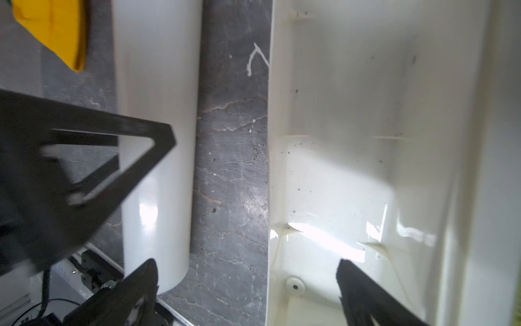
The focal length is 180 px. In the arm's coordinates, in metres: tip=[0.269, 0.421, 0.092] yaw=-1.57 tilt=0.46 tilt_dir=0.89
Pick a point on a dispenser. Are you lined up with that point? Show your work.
Dispenser: at (352, 169)
Where the gripper would land: (286, 205)
Error right in the image ≈ 0.052 m
Error up in the image ≈ 0.037 m
Image right, in the arm's axes = (cos(yaw), sin(yaw)) = (cos(-1.57), sin(-1.57)) = (0.001, -1.000)
Image up, in the arm's axes = (-sin(yaw), cos(yaw)) = (1.000, 0.001)
Move = error right × image right + error up × image up = 0.052 × (0.001, -1.000) + 0.037 × (1.000, 0.001) = (0.037, -0.052) m
Target = tip + move = (0.269, 0.421) + (0.037, -0.052) = (0.306, 0.369) m
Length of the move = √(0.037² + (-0.052)²) = 0.064 m
Lined up (within 0.02 m)? 0.064 ≥ 0.02, so no
